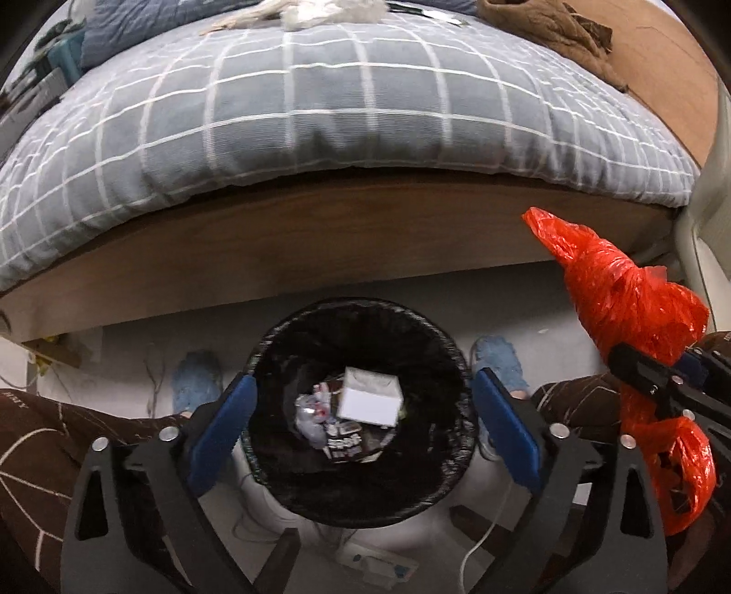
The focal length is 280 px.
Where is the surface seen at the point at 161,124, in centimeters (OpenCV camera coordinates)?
(-12.4, -10.8, 11.4)

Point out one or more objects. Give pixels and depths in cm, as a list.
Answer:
- black trash bin [273,338]: 31.6 cm
- bed [319,114]: 13.4 cm

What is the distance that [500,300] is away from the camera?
632 mm

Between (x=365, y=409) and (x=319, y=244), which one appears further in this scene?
(x=365, y=409)

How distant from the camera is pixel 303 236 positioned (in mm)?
244

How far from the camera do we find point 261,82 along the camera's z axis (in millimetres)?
123

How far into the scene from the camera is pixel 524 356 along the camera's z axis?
582 mm

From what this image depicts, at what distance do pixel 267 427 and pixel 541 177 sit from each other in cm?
40.3

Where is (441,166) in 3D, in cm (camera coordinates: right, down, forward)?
(5.5, -9.3, 17.4)

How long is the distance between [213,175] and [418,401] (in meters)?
0.381

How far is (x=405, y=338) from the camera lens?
37.1cm

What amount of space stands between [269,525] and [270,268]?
20.57 inches

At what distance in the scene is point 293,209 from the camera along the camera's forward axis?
0.209 m

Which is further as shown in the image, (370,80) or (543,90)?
(543,90)

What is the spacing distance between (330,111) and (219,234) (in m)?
0.140

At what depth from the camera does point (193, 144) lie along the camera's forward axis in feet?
0.405

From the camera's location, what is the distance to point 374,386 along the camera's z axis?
406mm
